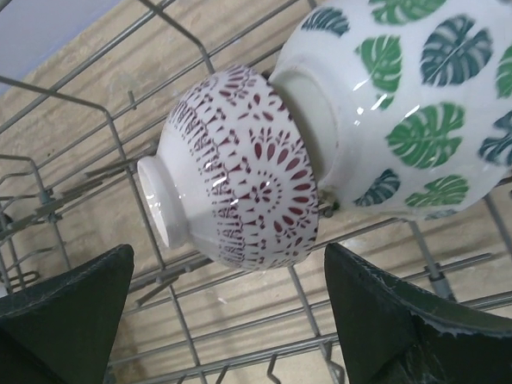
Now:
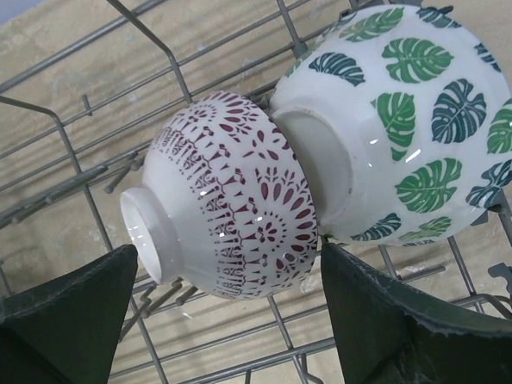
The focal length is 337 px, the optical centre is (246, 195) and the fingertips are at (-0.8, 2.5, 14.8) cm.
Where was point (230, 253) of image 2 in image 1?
[227, 214]
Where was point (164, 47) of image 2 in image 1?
[193, 39]
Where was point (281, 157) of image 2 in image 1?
[276, 118]
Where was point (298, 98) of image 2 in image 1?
[291, 59]
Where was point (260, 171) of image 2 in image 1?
[254, 132]
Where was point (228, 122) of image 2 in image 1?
[228, 89]
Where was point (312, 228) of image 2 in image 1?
[310, 190]
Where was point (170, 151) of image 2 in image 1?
[175, 120]
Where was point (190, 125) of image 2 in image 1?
[194, 95]
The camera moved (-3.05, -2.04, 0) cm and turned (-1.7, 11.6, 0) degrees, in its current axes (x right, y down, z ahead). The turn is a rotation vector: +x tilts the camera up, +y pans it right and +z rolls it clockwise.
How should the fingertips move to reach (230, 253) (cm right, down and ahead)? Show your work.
Same point in image 1: (227, 214)
Lens distortion: small
Corrected for the turn = (227, 214) rotated by (1.7, -11.6, 0) degrees = (157, 204)
Shift in x = 157 - 230 = -73 px
Pixels from centre = 157 - 246 = -89 px
Depth = (focal length · move right - pixels from centre · move ahead) / shift = (337 · (-3.05) - (-89) · 0) / (-73) = (-1027.85 - 0) / (-73) = -1027.85 / (-73) = 14.1 cm
Right of the camera = (x - centre x) · depth / focal length = (230 - 246) · 14.1 / 337 = -0.7 cm
Down from the camera = (y - centre y) · depth / focal length = (253 - 195) · 14.1 / 337 = 2.4 cm
From the fingertips = (right, down, depth) - fingertips = (-0.7, 2.4, 14.1) - (-0.8, 2.5, 14.8) = (0.1, -0.1, -0.7) cm
Between the fingers? yes
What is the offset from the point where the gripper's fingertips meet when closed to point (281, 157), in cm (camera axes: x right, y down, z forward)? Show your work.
Same point in image 1: (276, 118)
Lens distortion: small
Corrected for the turn = (276, 118) rotated by (1.7, -11.6, 0) degrees = (207, 107)
Shift in x = 207 - 281 = -74 px
Pixels from centre = 207 - 246 = -39 px
Depth = (focal length · move right - pixels from centre · move ahead) / shift = (337 · (-3.05) - (-39) · 0) / (-74) = (-1027.85 - 0) / (-74) = -1027.85 / (-74) = 13.9 cm
Right of the camera = (x - centre x) · depth / focal length = (281 - 246) · 13.9 / 337 = 1.4 cm
Down from the camera = (y - centre y) · depth / focal length = (157 - 195) · 13.9 / 337 = -1.6 cm
From the fingertips = (right, down, depth) - fingertips = (1.4, -1.6, 13.9) - (-0.8, 2.5, 14.8) = (2.2, -4.1, -0.9) cm
Between the fingers? no
